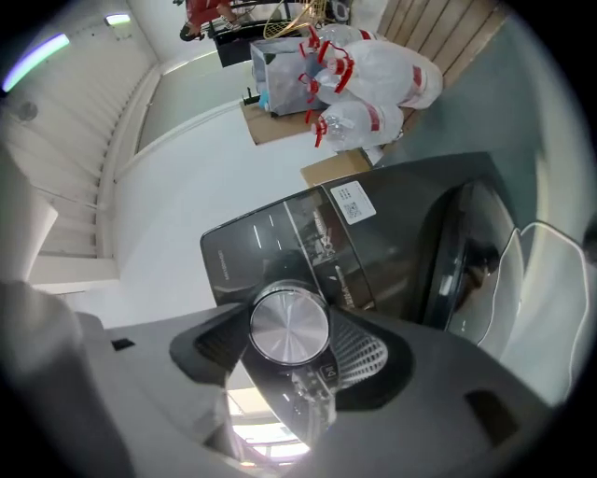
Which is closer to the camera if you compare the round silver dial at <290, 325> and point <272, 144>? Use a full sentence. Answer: Out of the round silver dial at <290, 325> and point <272, 144>, closest to the camera is the round silver dial at <290, 325>.
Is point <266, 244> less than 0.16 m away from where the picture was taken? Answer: Yes
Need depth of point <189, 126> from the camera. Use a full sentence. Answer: From the lens, point <189, 126> is about 0.959 m away.
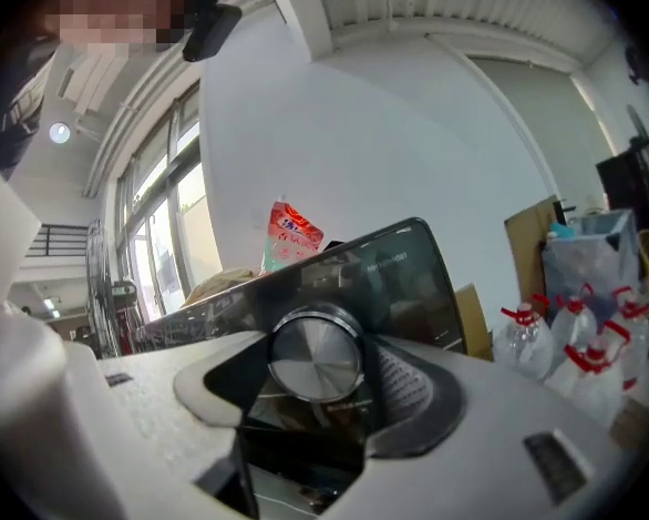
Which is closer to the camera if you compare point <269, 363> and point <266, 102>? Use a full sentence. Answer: Out of point <269, 363> and point <266, 102>, closest to the camera is point <269, 363>.
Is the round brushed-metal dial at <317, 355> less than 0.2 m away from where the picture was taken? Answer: Yes
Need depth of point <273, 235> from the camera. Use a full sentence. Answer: From the lens, point <273, 235> is about 0.387 m away.
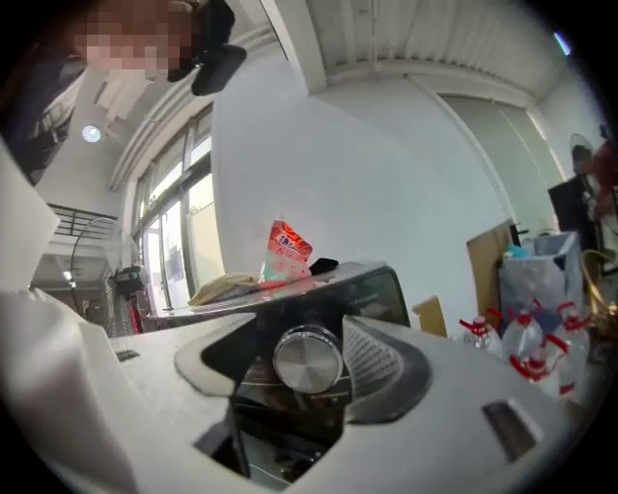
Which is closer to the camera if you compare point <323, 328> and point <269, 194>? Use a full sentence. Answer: Out of point <323, 328> and point <269, 194>, closest to the camera is point <323, 328>.
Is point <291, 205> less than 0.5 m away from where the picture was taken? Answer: No
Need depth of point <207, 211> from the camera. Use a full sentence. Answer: From the lens, point <207, 211> is about 1.621 m away.
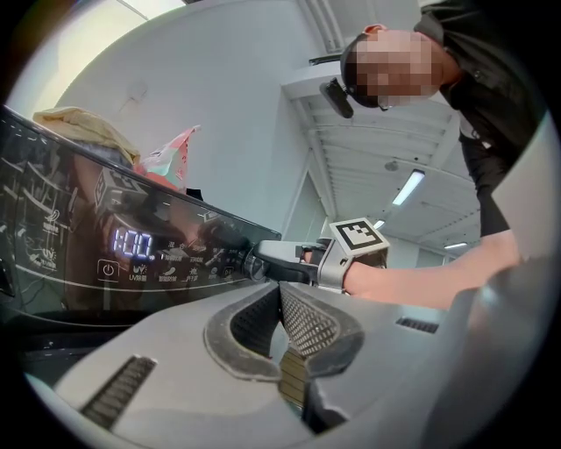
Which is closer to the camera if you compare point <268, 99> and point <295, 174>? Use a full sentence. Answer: Out of point <268, 99> and point <295, 174>, closest to the camera is point <268, 99>.
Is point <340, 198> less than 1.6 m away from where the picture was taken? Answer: No
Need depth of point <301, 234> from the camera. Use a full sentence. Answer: From the lens, point <301, 234> is about 3.054 m away.
